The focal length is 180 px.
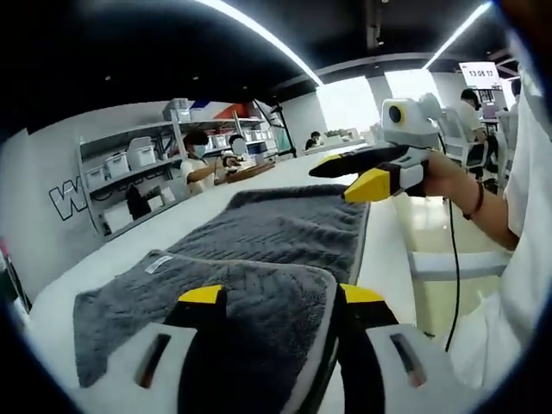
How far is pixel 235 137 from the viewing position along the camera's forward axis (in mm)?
2288

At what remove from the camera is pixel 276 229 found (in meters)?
0.258

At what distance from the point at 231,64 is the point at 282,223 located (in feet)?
11.675

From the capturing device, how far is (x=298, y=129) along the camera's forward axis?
5631mm

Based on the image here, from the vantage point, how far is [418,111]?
0.149 metres

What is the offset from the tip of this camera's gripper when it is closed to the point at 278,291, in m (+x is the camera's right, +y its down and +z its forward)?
(0.002, 0.015, 0.006)

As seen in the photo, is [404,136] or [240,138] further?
[240,138]

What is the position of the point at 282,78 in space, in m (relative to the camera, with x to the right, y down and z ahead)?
(0.084, -3.288, 3.881)

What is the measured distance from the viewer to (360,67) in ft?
12.156

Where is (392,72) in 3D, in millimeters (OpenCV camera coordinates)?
(3560, -4209, 3738)

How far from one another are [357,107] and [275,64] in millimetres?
2976

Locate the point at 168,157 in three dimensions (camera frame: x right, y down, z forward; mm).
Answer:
(-1783, -788, 2477)

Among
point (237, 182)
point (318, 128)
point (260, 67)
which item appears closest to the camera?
point (237, 182)

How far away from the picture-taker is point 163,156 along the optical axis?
7.200 feet

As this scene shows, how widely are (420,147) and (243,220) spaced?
0.315m

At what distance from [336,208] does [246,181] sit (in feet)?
2.869

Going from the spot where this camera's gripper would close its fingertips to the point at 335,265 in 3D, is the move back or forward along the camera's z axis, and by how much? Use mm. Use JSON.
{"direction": "forward", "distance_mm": 26}

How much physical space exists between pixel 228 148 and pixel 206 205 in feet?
9.036

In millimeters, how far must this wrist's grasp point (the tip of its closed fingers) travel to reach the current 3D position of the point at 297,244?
80

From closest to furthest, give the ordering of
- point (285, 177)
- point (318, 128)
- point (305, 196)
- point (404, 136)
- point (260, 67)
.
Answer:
point (404, 136) → point (305, 196) → point (285, 177) → point (260, 67) → point (318, 128)

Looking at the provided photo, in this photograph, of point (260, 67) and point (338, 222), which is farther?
point (260, 67)

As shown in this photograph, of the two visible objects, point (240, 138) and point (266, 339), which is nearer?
point (266, 339)

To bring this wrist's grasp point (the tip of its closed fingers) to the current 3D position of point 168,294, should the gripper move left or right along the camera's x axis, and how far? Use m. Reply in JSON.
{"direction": "left", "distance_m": 0.114}

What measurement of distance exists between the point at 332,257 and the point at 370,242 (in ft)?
0.156

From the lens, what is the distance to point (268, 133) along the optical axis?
180.57 inches

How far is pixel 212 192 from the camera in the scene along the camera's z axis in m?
1.071

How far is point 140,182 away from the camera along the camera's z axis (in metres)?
2.179
